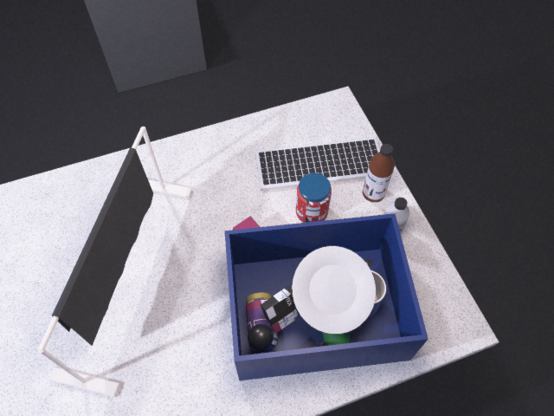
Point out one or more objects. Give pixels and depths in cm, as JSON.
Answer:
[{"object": "jar", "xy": [312, 198], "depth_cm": 131.0}, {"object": "plate", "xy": [333, 289], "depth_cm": 119.7}]

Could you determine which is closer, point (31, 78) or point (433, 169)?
point (433, 169)

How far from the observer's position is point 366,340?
125.8cm

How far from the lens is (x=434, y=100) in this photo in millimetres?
2660

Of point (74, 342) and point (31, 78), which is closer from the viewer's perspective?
point (74, 342)

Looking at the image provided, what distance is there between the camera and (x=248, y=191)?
1.472 metres

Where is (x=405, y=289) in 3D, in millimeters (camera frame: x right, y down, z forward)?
(287, 180, 1181)

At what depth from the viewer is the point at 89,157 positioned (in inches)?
97.55

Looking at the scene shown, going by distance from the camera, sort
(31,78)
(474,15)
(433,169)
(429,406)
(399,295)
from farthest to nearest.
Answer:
(474,15) > (31,78) > (433,169) > (429,406) > (399,295)

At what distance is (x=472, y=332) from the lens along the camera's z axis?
4.169 ft

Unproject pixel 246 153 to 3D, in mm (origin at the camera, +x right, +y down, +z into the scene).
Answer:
(-89, -157, 1538)

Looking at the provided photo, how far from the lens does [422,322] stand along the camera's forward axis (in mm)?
1107

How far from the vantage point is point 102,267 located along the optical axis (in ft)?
3.790

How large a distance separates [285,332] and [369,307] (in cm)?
21.5

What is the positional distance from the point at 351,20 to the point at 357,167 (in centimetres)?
174.6

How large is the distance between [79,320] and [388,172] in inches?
31.34

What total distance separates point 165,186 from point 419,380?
1.196m

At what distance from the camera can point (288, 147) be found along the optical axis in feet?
5.026
